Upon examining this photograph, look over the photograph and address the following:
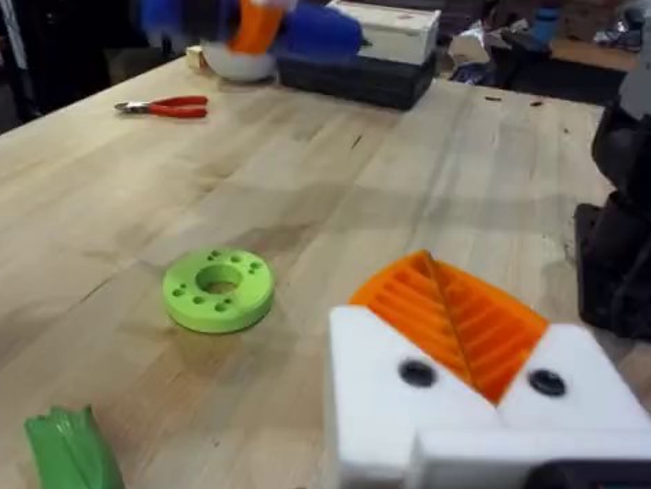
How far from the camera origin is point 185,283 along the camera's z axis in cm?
39.8

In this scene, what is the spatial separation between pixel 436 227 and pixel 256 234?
188mm

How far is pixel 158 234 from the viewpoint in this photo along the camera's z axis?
48.3cm

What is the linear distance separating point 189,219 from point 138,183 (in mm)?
100

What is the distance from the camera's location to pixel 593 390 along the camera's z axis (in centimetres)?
11.1

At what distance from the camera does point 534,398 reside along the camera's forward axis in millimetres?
108

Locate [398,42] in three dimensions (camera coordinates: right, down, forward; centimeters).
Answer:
(11.3, -31.4, 78.6)

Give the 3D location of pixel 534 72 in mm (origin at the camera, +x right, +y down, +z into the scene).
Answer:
(633, -522, 1551)

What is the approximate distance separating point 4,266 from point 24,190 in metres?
0.14

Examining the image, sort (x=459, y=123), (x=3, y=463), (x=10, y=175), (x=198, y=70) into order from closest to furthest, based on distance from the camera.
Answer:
(x=3, y=463), (x=10, y=175), (x=459, y=123), (x=198, y=70)

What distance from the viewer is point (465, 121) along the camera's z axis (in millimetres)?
779

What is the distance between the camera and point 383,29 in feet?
2.57

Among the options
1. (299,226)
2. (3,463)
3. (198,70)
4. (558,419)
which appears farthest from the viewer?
(198,70)

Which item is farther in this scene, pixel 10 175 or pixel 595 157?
pixel 10 175

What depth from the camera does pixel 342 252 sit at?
0.48 meters

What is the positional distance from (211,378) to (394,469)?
27.9cm

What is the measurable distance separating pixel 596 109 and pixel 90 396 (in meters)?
0.87

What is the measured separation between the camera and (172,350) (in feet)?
1.21

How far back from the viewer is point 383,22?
784 mm

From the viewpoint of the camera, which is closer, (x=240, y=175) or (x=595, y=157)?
(x=595, y=157)

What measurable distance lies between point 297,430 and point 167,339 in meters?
0.12

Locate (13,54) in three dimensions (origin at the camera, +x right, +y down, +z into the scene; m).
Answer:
(-1.555, -0.945, 2.442)

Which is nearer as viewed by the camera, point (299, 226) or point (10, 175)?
point (299, 226)
